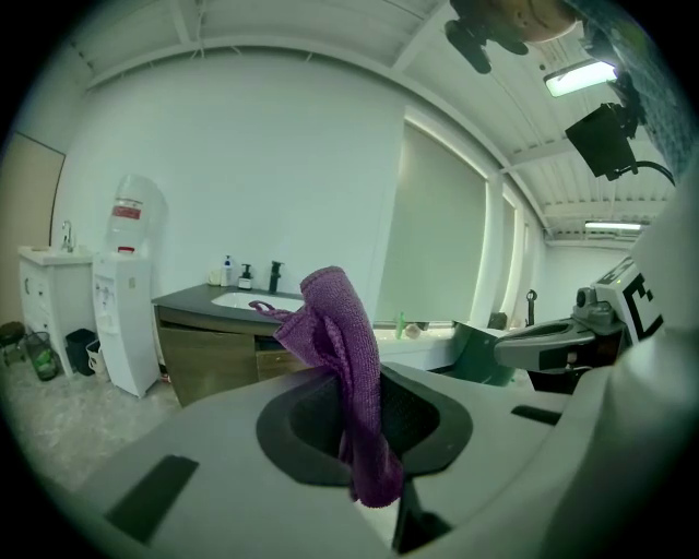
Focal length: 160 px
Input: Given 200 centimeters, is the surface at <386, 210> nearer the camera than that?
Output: Yes.
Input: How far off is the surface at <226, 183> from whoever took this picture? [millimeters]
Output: 785 millimeters.
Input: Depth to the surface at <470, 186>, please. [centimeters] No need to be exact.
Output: 174 centimeters.
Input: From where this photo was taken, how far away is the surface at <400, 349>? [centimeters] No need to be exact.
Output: 139 centimeters.
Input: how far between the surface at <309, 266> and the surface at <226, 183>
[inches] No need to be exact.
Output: 30 inches.
